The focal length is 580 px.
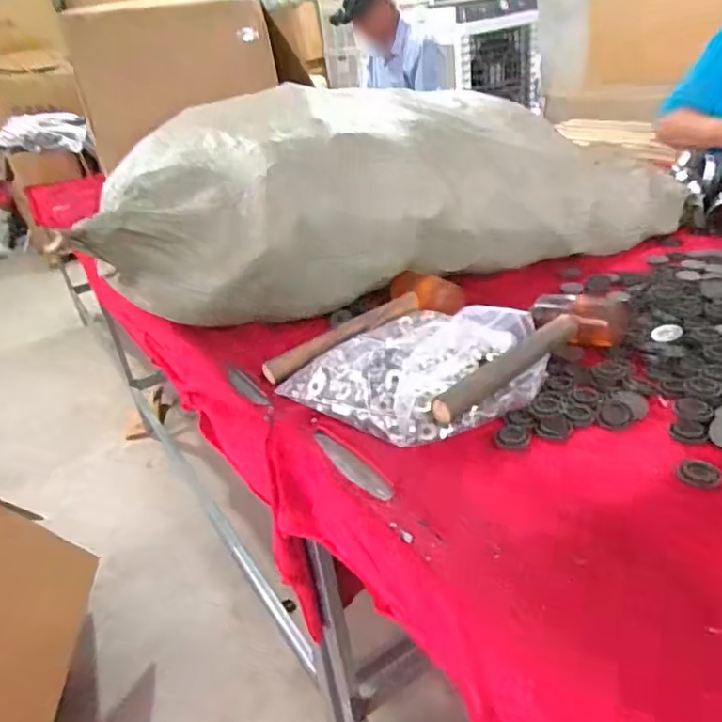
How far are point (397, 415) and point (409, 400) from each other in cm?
2.0

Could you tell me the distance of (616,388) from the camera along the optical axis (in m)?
0.626

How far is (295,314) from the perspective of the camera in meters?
0.803

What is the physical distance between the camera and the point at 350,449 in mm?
589

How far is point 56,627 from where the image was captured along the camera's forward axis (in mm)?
1031

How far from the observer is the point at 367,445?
595mm

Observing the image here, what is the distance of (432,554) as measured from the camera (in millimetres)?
460

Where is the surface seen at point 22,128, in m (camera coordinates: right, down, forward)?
(-1.239, -0.850, 2.136)

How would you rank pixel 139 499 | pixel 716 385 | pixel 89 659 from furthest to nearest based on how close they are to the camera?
pixel 139 499 > pixel 89 659 > pixel 716 385

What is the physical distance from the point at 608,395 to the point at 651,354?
92 mm

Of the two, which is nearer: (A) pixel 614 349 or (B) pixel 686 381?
(B) pixel 686 381

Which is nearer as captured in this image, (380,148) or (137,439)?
(380,148)

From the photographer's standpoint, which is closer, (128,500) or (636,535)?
(636,535)

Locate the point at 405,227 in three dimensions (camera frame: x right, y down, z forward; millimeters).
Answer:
(64, -191, 833)

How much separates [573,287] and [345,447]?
1.606 feet

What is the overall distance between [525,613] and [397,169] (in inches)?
23.70

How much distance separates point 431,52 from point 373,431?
91.49 inches

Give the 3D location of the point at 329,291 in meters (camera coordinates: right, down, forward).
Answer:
(-0.044, -0.097, 0.820)

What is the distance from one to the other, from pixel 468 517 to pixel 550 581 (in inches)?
3.15

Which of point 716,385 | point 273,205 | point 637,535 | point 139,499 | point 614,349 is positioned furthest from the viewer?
point 139,499

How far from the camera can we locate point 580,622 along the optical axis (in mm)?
419

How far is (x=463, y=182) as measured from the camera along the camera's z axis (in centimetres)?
83.9

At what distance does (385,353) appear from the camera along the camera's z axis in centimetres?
66.7
